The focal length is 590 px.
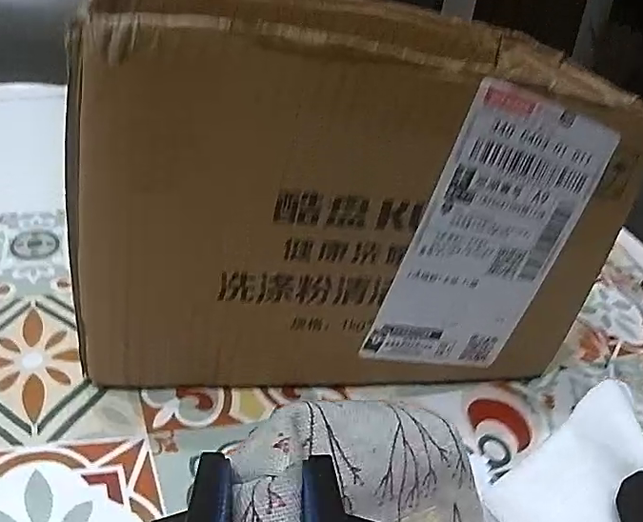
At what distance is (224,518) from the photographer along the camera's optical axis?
96mm

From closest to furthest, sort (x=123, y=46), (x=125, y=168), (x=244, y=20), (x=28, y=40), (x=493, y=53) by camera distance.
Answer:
1. (x=123, y=46)
2. (x=125, y=168)
3. (x=244, y=20)
4. (x=493, y=53)
5. (x=28, y=40)

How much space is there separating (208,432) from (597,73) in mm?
2916

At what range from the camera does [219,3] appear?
282 mm

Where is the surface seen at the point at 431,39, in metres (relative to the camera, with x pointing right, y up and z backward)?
(0.065, 0.129, -0.320)

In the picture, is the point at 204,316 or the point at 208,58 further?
the point at 204,316

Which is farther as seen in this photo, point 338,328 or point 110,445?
point 338,328

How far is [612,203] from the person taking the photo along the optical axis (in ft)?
0.763

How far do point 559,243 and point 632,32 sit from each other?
2817 millimetres

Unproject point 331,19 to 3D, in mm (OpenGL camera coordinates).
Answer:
(8, 132, -301)

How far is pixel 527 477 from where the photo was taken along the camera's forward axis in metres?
0.178

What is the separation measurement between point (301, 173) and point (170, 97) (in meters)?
0.050

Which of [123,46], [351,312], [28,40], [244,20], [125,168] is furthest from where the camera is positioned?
[28,40]

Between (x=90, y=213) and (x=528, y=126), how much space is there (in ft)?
0.507

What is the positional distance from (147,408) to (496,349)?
0.528 ft

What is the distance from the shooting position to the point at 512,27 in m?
2.490

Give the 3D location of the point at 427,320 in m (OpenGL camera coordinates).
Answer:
(0.045, -0.025, -0.244)

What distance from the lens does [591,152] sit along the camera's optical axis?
0.702ft

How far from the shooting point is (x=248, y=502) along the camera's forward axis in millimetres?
117

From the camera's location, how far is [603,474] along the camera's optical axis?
6.79 inches

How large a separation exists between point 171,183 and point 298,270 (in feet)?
0.189

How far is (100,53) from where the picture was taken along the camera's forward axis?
0.153 metres

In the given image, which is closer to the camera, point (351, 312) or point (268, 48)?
point (268, 48)
